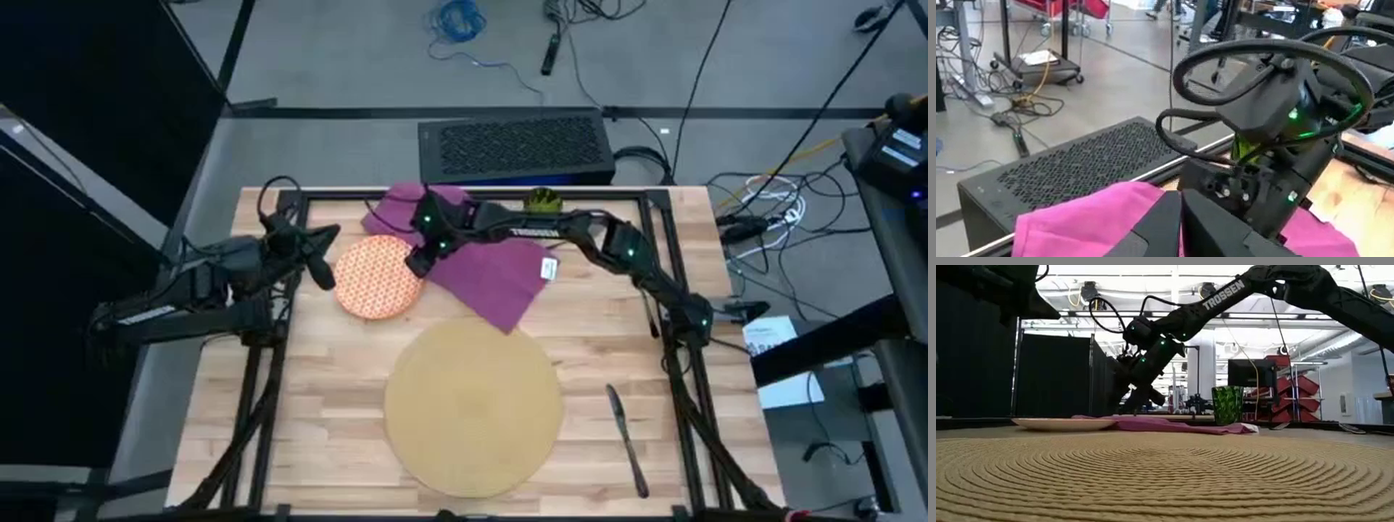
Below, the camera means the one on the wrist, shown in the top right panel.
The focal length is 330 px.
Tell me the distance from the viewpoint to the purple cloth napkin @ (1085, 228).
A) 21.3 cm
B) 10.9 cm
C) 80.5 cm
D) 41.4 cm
D
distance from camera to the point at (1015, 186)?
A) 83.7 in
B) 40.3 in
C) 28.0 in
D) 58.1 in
C
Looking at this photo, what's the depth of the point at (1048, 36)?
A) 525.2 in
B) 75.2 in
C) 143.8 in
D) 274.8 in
C
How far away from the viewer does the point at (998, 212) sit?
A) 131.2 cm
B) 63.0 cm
B
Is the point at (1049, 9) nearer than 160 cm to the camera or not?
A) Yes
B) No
B
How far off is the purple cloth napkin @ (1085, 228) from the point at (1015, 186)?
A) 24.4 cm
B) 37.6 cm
B
